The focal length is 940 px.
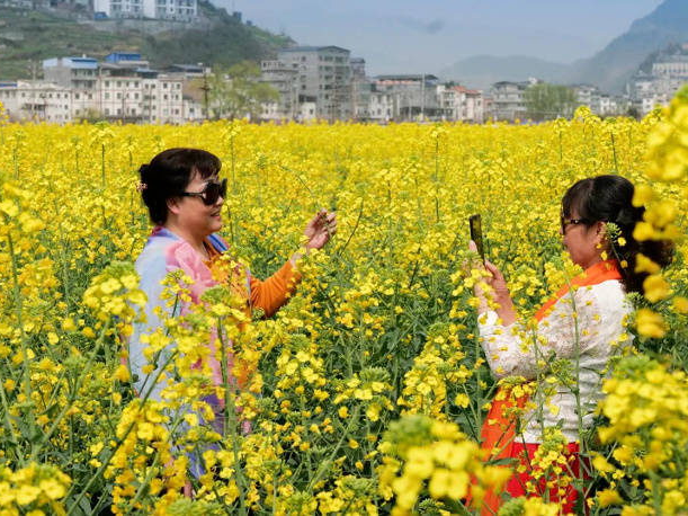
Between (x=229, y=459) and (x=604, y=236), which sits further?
(x=604, y=236)

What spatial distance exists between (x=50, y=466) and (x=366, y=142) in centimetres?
1522

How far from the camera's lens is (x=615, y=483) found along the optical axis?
2.70 meters

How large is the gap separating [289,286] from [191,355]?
1.73m

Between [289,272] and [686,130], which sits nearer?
[686,130]

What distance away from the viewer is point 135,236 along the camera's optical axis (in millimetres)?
5025

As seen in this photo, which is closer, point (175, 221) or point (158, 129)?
point (175, 221)

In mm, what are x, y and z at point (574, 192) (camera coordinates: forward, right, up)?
(3342, 822, 235)

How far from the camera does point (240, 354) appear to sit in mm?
2793

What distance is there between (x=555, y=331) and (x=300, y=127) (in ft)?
54.9

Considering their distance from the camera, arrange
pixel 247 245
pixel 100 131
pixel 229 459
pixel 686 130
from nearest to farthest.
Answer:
pixel 686 130 → pixel 229 459 → pixel 247 245 → pixel 100 131

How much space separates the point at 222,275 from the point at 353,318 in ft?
1.74

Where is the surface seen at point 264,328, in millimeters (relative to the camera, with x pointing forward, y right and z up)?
(3044, -258, -227)

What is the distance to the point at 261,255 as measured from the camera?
573cm

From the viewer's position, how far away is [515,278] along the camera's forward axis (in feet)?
14.5

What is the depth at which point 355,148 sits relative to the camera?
15491 mm

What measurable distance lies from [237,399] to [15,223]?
0.85 meters

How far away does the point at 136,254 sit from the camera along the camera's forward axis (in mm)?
5189

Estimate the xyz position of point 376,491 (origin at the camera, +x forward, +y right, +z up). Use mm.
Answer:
(2575, 89, -639)

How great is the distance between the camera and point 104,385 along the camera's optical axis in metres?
2.81

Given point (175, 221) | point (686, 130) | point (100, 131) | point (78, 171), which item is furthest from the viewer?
point (78, 171)

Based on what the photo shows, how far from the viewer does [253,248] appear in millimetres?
5847

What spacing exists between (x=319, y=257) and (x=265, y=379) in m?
0.59
